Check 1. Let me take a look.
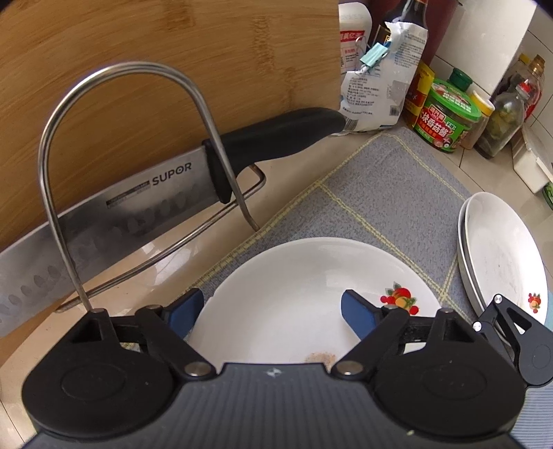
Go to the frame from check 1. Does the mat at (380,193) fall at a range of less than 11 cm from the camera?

No.

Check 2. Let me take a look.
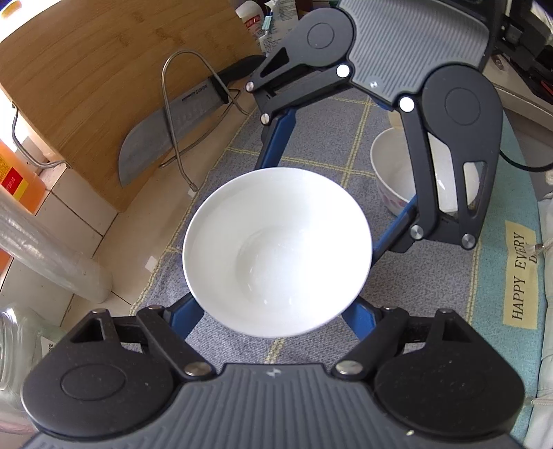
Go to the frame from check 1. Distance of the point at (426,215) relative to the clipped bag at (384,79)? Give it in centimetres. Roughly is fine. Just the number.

16

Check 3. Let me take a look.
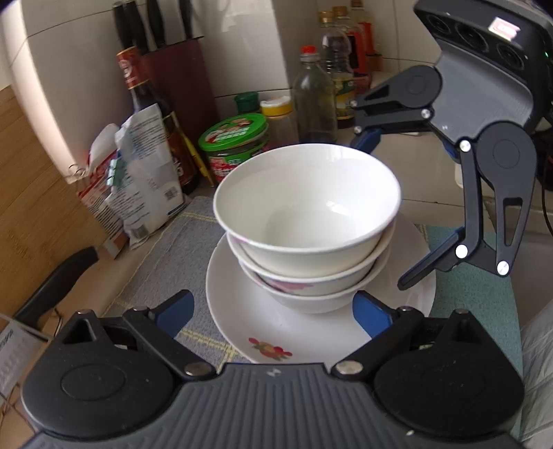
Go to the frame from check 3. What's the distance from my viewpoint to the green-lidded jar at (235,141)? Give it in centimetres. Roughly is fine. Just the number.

31

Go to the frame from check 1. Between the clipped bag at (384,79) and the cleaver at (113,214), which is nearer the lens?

cleaver

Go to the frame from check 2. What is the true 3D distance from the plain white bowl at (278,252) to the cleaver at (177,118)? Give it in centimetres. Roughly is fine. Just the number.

21

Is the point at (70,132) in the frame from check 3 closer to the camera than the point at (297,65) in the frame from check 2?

No.

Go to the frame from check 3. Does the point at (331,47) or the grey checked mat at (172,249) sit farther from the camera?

point at (331,47)

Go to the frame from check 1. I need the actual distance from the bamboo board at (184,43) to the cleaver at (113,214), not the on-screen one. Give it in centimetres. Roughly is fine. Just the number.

9

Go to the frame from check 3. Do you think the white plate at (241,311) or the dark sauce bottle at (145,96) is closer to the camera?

white plate

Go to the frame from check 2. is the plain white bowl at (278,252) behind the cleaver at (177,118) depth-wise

No.

